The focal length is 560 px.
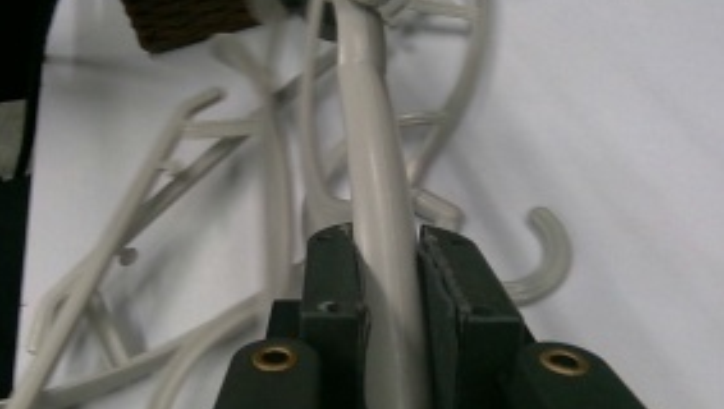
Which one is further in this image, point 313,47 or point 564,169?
point 313,47

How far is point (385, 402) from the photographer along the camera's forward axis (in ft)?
0.287

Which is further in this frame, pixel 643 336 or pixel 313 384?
pixel 643 336

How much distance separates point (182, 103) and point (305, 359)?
0.333m

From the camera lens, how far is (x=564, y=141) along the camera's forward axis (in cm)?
31.7

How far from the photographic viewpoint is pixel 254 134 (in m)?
0.333

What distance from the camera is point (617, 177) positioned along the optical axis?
296mm

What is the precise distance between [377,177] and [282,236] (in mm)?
184

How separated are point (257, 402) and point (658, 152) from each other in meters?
0.303

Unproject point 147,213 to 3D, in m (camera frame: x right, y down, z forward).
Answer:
(-0.110, 0.005, 0.279)

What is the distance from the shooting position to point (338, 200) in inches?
11.64

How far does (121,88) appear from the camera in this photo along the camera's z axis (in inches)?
15.36

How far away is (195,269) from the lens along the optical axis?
28.2 cm

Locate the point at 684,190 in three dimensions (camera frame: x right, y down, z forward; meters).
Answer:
(0.161, -0.007, 0.288)

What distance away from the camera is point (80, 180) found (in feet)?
1.096

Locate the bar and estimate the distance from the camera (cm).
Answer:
(369, 141), 12.3 cm

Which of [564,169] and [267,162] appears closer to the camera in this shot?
[564,169]

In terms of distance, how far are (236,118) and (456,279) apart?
0.862 ft
